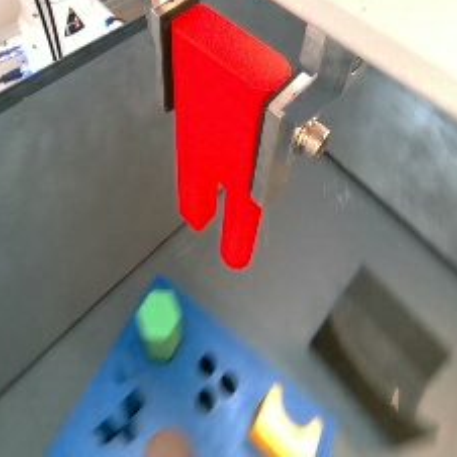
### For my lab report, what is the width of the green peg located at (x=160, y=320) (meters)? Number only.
0.042

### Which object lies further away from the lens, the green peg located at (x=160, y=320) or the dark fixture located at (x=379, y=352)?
dark fixture

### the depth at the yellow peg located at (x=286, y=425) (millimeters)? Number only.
269

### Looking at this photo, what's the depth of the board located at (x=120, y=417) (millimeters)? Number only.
320

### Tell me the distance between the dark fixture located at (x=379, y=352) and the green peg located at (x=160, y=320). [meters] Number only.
0.280

